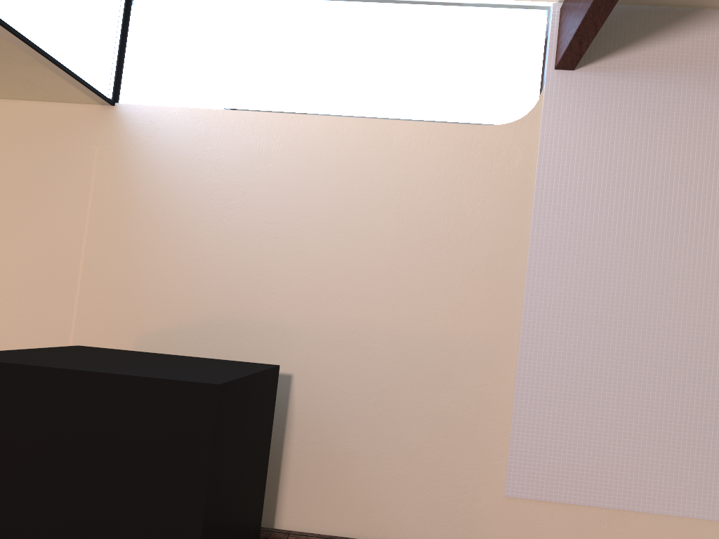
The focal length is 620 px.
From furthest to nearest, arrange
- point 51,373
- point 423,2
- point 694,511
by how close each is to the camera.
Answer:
point 423,2
point 694,511
point 51,373

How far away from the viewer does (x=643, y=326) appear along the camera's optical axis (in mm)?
2735

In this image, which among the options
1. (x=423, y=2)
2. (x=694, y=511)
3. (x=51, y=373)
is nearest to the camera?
(x=51, y=373)

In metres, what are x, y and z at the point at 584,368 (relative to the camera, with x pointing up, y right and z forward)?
(-0.33, 0.99, 2.75)

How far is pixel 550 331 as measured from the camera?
9.08 ft

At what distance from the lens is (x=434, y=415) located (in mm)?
2806

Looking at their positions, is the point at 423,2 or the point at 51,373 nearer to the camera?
the point at 51,373

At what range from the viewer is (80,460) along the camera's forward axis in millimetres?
1787

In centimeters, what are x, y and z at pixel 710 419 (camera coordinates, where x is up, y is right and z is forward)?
(-54, 152, 270)

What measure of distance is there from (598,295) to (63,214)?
2532mm

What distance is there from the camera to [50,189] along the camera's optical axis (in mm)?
3021

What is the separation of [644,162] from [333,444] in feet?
6.21

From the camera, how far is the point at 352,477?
284 centimetres

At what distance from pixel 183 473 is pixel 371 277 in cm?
136

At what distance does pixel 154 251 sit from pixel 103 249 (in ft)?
0.82

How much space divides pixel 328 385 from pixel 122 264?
114cm

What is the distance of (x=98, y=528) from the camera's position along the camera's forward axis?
1.78 m

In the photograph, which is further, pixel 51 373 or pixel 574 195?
pixel 574 195

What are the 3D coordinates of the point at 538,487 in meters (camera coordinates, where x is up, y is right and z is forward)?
(-0.86, 0.79, 2.76)

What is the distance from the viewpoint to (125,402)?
1.78 meters

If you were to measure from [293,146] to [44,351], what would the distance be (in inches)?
55.3

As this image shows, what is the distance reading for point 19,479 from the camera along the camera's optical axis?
1.80 m
